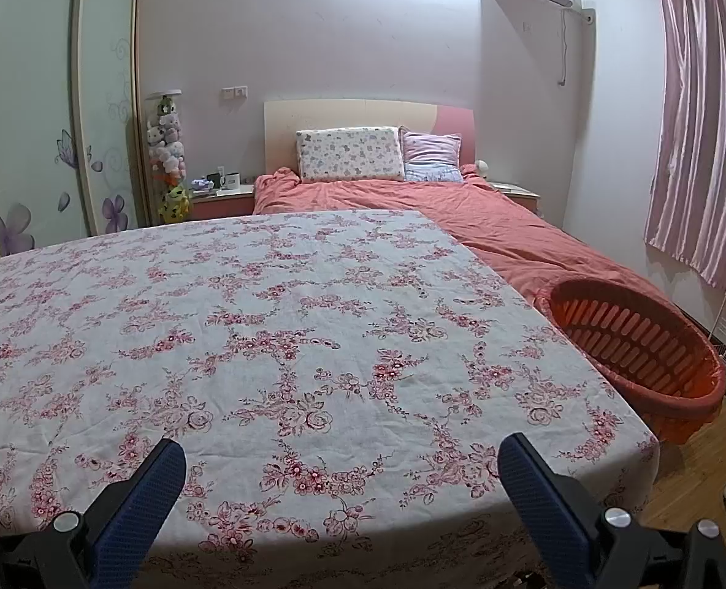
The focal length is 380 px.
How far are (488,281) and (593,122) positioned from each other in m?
3.19

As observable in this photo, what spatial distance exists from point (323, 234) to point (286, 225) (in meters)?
0.08

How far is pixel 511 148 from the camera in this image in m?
2.74

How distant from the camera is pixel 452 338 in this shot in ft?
1.03

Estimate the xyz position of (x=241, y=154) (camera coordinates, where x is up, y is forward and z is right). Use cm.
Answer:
(97.1, 236.7, -81.0)

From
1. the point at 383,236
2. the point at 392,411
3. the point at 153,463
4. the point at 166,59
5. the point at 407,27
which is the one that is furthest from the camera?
the point at 407,27

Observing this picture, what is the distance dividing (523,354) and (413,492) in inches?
6.65

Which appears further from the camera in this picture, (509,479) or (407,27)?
(407,27)

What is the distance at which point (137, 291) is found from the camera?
37.4 centimetres

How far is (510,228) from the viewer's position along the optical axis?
1.60m

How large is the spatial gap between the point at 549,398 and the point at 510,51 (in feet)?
10.22

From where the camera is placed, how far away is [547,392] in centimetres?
25.3

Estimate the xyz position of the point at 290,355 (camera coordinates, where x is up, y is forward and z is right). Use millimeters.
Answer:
(-46, 283, -55)

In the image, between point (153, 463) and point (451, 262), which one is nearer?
point (153, 463)

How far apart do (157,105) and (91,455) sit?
8.297ft

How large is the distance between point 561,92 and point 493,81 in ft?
2.35

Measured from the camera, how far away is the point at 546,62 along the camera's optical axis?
245.2 cm

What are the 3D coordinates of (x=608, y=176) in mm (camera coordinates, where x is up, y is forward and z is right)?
(1025, 2533, 2018)

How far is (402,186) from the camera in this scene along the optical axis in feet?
7.31

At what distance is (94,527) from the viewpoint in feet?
0.18

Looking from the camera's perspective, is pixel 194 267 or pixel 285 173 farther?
pixel 285 173

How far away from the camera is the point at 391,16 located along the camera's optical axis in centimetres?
213.8

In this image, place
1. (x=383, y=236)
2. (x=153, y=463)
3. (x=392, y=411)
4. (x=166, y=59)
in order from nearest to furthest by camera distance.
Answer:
1. (x=153, y=463)
2. (x=392, y=411)
3. (x=383, y=236)
4. (x=166, y=59)
